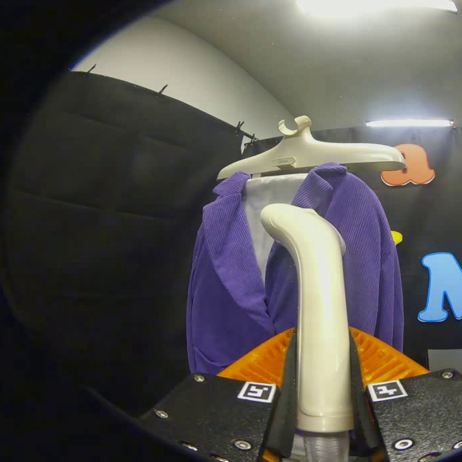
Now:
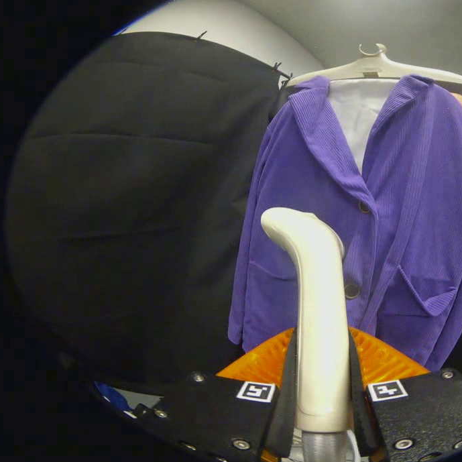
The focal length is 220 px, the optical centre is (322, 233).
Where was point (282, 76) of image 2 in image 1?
[245, 137]
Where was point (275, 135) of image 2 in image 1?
[201, 242]
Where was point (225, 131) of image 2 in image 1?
[186, 205]
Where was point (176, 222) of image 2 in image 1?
[144, 294]
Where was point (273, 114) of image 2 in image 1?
hidden
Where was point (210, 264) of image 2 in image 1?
[179, 332]
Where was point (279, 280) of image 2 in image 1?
[215, 372]
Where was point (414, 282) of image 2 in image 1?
hidden
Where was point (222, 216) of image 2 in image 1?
[187, 289]
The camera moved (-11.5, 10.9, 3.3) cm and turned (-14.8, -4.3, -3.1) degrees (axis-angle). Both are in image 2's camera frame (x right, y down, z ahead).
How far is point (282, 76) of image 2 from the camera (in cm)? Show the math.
Same point in image 1: (245, 137)
Lens distortion: too large to triangulate
Estimated depth ≈ 103.5 cm
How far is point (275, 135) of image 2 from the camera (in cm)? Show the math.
Same point in image 1: (201, 242)
Lens distortion: too large to triangulate
Estimated depth ≈ 34.6 cm
